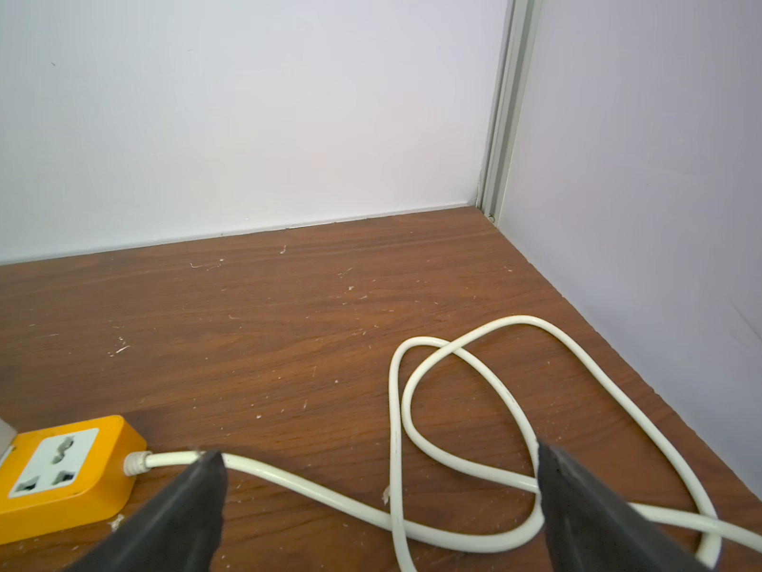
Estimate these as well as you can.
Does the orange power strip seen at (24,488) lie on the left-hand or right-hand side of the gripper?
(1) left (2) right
1
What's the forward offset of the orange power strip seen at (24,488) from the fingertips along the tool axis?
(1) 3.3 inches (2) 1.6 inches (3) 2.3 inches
3
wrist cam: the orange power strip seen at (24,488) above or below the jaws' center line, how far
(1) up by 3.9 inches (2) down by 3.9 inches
2
